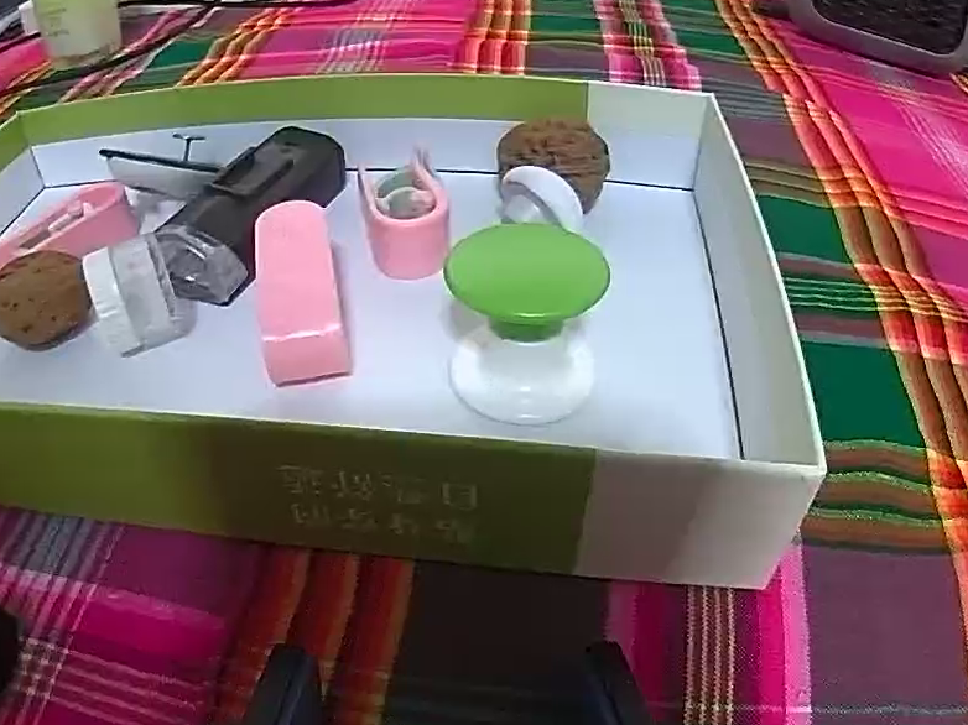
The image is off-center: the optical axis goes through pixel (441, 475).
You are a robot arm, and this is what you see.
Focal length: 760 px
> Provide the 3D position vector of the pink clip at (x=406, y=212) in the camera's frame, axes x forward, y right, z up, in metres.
(0.201, -0.009, 0.072)
